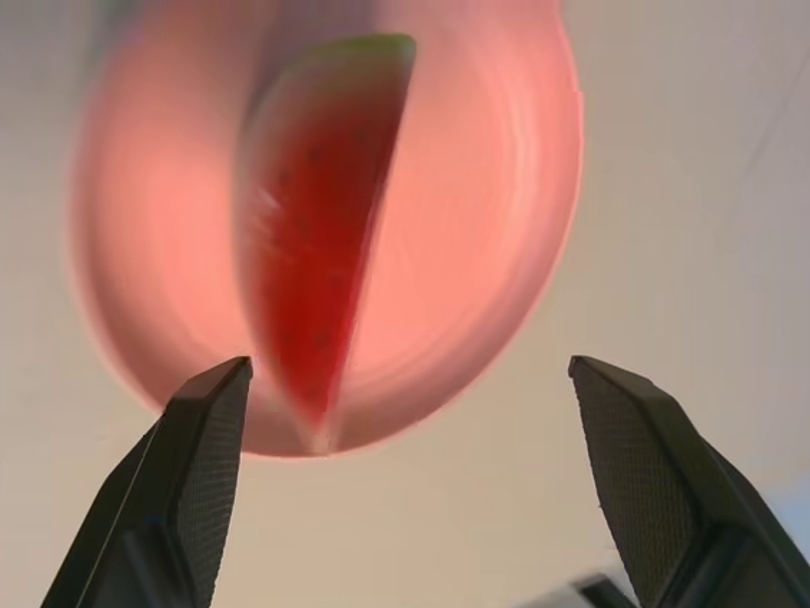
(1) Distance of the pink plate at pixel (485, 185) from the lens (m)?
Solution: Roughly 0.236 m
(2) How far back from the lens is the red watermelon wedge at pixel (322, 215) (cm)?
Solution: Roughly 21.0 cm
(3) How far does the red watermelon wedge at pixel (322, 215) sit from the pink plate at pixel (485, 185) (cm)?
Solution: Roughly 7.4 cm
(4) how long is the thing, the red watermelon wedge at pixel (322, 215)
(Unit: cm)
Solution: Roughly 12.1 cm
